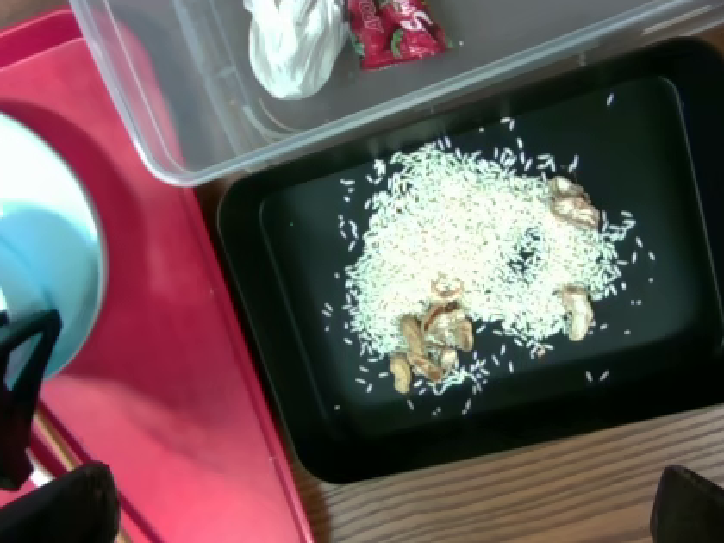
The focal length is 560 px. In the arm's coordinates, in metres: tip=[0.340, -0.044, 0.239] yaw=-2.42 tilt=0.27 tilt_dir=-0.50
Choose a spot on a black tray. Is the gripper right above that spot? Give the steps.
Black tray: at (655, 142)
Going straight down, the gripper lands at: (424, 276)
Gap right in the picture ≈ 0.125 m
Gap up in the picture ≈ 0.079 m
Picture right, in the arm's axes = (cos(yaw), sin(yaw)) = (cos(-2.42), sin(-2.42)) = (-0.751, -0.661)
Picture up, in the arm's axes = (-sin(yaw), cos(yaw)) = (0.661, -0.751)
Move = gap right × picture right + gap up × picture up = 0.125 × (-0.751, -0.661) + 0.079 × (0.661, -0.751) = (-0.042, -0.142) m
New position = tip + move = (0.340, -0.044) + (-0.042, -0.142) = (0.298, -0.186) m
Length of the move = √((-0.042)² + (-0.142)²) = 0.148 m
Lined up (within 0.02 m)? 0.148 ≥ 0.02, so no
